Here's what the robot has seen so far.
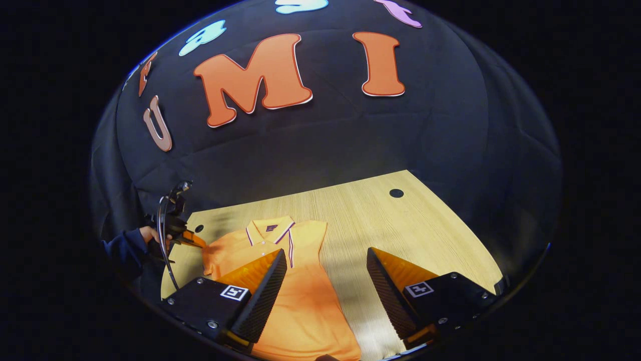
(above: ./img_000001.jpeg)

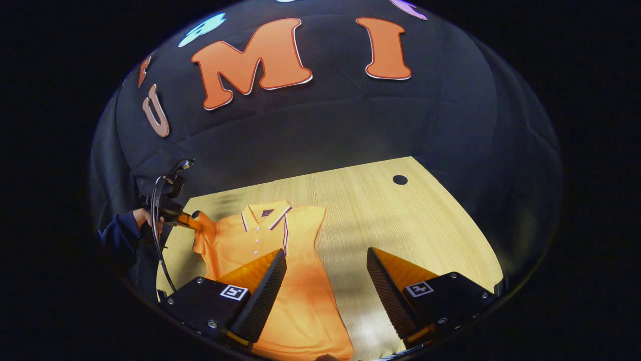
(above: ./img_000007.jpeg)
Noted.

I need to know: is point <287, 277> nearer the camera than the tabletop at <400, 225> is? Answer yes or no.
Yes
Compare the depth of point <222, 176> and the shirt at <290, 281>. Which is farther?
point <222, 176>
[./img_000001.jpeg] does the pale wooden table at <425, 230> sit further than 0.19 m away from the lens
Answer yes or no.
Yes
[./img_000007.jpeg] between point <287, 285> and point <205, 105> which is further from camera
point <205, 105>
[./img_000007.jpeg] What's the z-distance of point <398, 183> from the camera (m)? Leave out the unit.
0.485
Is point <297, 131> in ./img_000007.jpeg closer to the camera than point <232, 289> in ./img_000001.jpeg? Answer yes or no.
No
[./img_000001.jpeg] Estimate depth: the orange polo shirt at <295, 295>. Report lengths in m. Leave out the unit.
0.270
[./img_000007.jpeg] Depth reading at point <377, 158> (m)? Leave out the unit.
0.580
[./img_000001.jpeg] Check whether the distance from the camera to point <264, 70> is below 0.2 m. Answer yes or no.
No
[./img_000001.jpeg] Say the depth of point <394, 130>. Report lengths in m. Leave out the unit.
0.489
